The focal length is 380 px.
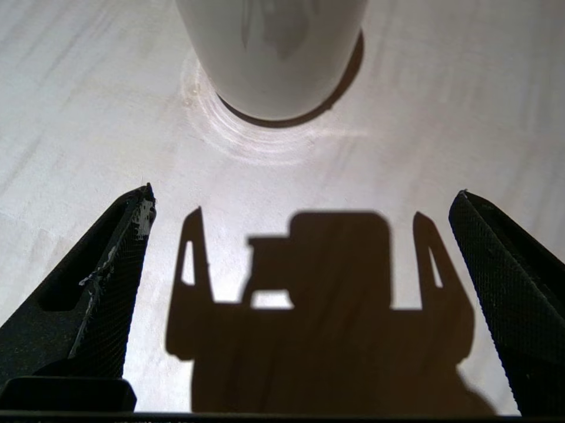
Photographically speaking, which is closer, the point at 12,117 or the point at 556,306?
the point at 556,306

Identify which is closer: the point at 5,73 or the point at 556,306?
the point at 556,306

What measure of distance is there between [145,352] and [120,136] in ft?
0.361

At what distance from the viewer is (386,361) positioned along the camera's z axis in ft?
0.561

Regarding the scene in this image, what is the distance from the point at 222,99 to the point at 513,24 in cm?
16.2

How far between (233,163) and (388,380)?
126mm

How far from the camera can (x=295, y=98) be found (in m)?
0.172

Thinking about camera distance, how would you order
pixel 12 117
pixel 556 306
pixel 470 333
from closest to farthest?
pixel 556 306, pixel 470 333, pixel 12 117

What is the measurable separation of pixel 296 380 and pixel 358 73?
15.8 centimetres

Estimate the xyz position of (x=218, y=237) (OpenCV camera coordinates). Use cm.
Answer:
(-3.2, 1.3, 18.6)

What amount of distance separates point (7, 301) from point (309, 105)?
17.3 centimetres

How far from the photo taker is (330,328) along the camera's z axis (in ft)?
0.575

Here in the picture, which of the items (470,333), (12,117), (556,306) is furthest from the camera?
(12,117)

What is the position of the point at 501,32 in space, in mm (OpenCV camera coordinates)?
(118, -97, 204)

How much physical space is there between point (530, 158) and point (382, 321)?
0.358ft

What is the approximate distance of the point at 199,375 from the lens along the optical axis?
17.2cm

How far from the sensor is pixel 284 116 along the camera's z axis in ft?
0.616

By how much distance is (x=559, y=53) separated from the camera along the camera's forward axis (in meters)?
0.198

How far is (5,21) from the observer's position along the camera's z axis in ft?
0.696

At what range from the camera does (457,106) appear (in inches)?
7.72

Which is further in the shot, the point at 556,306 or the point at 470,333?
the point at 470,333

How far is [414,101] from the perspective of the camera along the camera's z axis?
0.650 feet

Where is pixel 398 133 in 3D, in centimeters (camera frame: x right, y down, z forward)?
(5.9, -4.0, 19.5)
